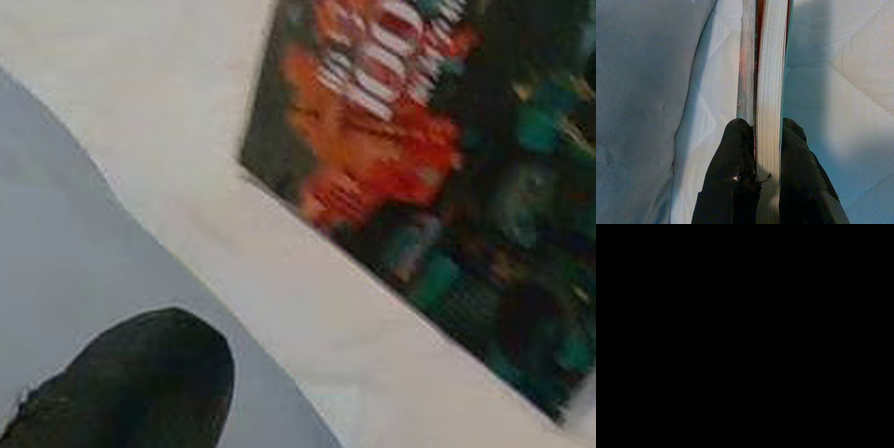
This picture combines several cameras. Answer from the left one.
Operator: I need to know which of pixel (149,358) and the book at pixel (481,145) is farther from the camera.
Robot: The book at pixel (481,145)
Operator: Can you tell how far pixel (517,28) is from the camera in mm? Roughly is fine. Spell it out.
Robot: Two hundred ninety-nine millimetres
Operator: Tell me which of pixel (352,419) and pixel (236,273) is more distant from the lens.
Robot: Pixel (236,273)
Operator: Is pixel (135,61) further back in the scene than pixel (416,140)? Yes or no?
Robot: Yes
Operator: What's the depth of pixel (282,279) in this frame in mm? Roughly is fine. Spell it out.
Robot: Three hundred seventy-one millimetres
